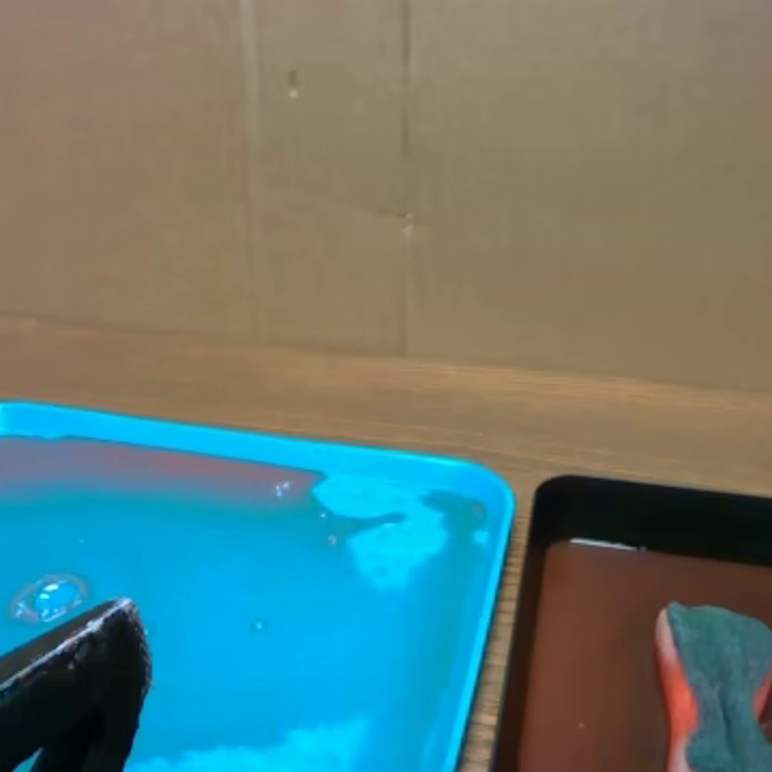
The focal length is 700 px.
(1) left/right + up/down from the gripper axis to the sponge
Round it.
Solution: Right by 11 centimetres; down by 17 centimetres.
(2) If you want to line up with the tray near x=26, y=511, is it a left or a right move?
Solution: Left.
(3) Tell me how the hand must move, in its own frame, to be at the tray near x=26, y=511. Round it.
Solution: Left by 27 centimetres; down by 17 centimetres; forward by 27 centimetres.
